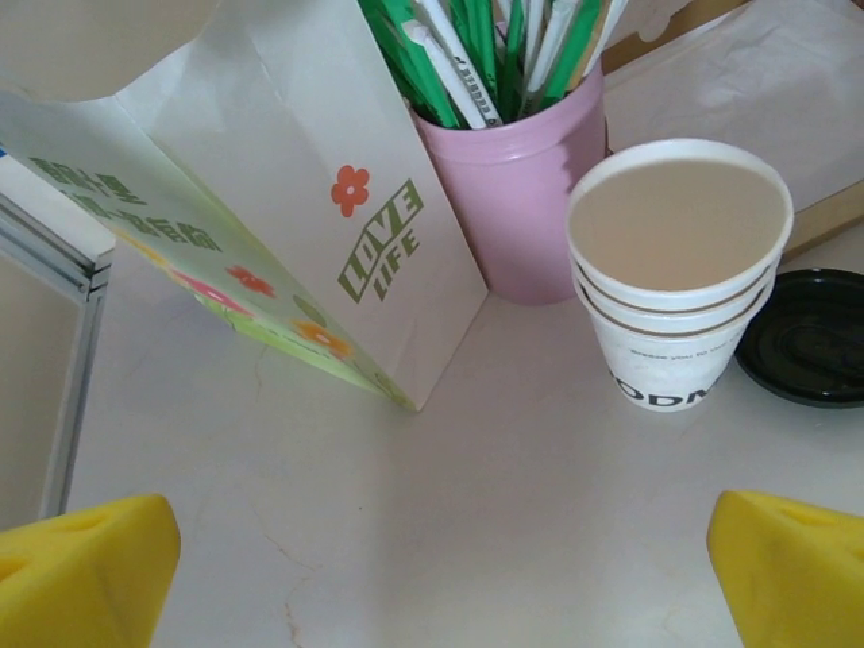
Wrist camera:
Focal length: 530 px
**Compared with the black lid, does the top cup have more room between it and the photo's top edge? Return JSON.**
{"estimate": "no"}

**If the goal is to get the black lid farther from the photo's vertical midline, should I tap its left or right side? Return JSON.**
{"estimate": "left"}

